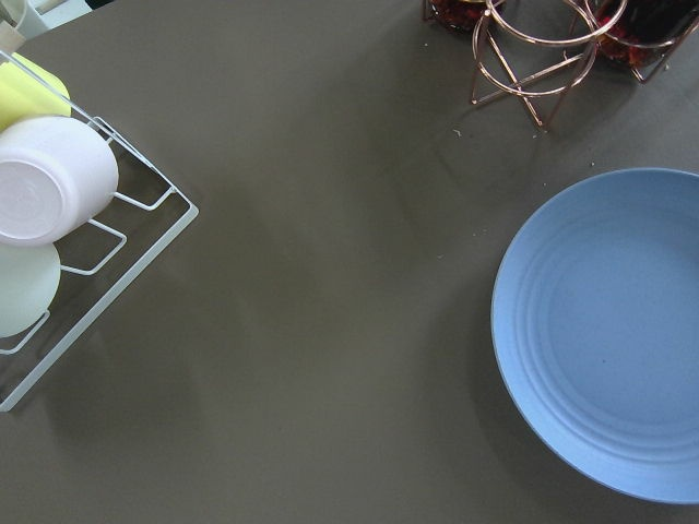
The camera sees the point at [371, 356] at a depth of fifteen inches.
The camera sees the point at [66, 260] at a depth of seventeen inches.
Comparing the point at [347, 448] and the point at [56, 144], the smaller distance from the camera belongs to the point at [56, 144].
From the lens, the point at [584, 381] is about fourteen inches away.
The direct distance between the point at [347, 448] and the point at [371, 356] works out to three inches.
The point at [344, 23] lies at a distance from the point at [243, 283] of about ten inches.
